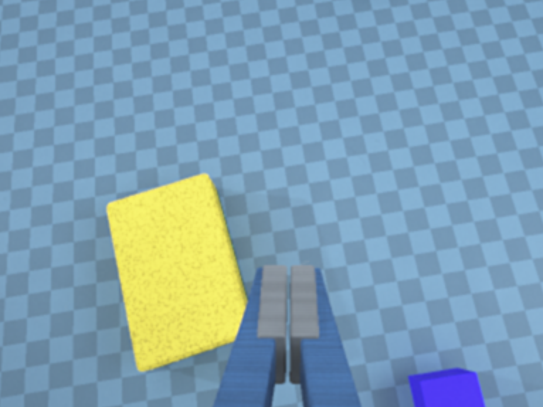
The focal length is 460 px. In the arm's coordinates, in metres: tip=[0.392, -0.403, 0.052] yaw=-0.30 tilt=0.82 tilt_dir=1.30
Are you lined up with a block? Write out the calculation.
Block: pixel (450, 406)
Going straight down, the gripper lands at: (295, 304)
Gap right in the picture ≈ 0.073 m
Gap up in the picture ≈ -0.047 m
Picture right, in the arm's axes = (cos(yaw), sin(yaw)) = (cos(-0.30), sin(-0.30)) = (0.955, -0.296)
Picture up, in the arm's axes = (-sin(yaw), cos(yaw)) = (0.296, 0.955)
Move = gap right * picture right + gap up * picture up = 0.073 * (0.955, -0.296) + (-0.047) * (0.296, 0.955) = (0.056, -0.066) m
Target = tip + move = (0.392, -0.403) + (0.056, -0.066) = (0.448, -0.469) m
Distance to move = sqrt(0.056^2 + (-0.066)^2) = 0.087 m
Lined up (within 0.02 m)? 0.087 >= 0.02, so no
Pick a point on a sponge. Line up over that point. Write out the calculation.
Sponge: pixel (176, 271)
Going straight down, the gripper lands at: (295, 304)
Gap right in the picture ≈ -0.063 m
Gap up in the picture ≈ 0.015 m
Picture right, in the arm's axes = (cos(yaw), sin(yaw)) = (cos(-0.30), sin(-0.30)) = (0.955, -0.296)
Picture up, in the arm's axes = (-sin(yaw), cos(yaw)) = (0.296, 0.955)
Move = gap right * picture right + gap up * picture up = -0.063 * (0.955, -0.296) + 0.015 * (0.296, 0.955) = (-0.056, 0.033) m
Target = tip + move = (0.392, -0.403) + (-0.056, 0.033) = (0.336, -0.370) m
Distance to move = sqrt((-0.056)^2 + 0.033^2) = 0.065 m
Lined up before the move (within 0.02 m)? 0.065 >= 0.02, so no
